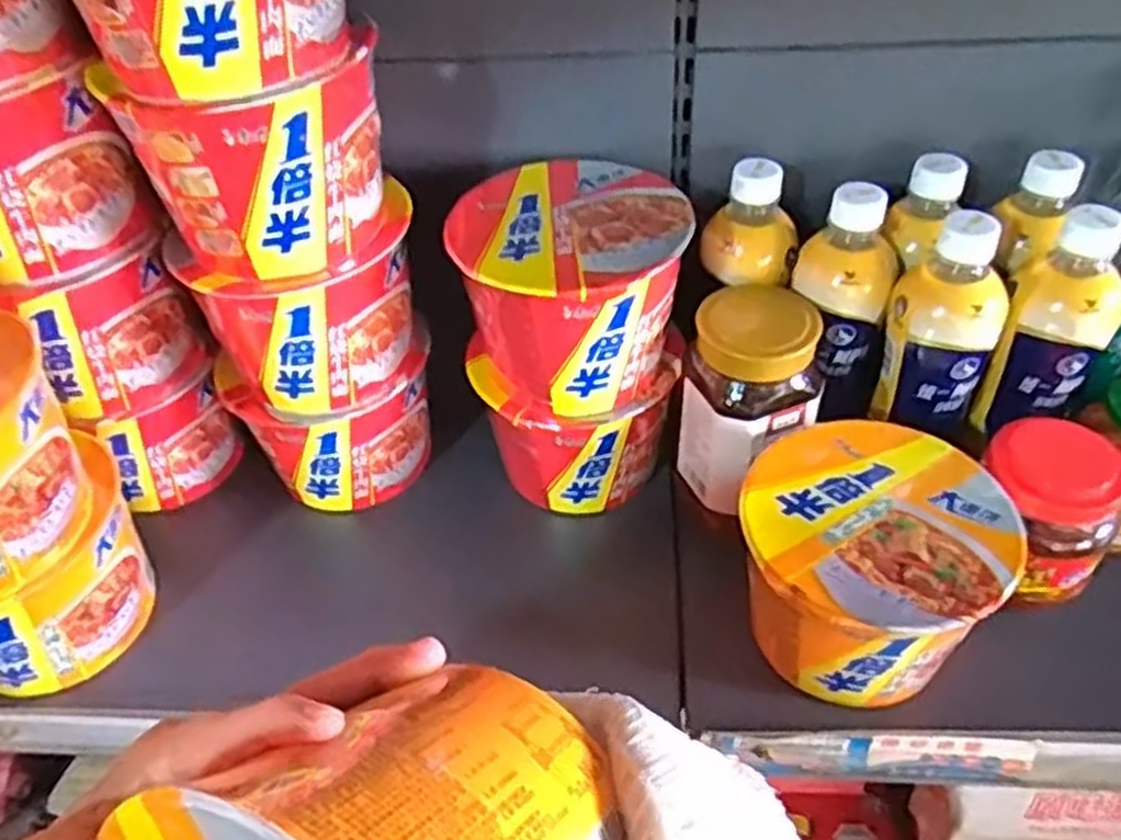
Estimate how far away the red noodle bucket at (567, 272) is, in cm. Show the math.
Opposite edges: (571, 158), (571, 419)
True size: about 16.1 cm
Size in pixels = 419 - 158 = 261 px
Focal length: about 860 px
Depth = focal length * true size / size in pixels = 860 * 16.1 / 261 = 53.0 cm
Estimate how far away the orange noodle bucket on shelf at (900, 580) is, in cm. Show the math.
Opposite edges: (744, 541), (1028, 542)
True size: about 16.2 cm
Size in pixels = sqrt((1028 - 744)^2 + (542 - 541)^2) = 284 px
Depth = focal length * true size / size in pixels = 860 * 16.2 / 284 = 49.1 cm
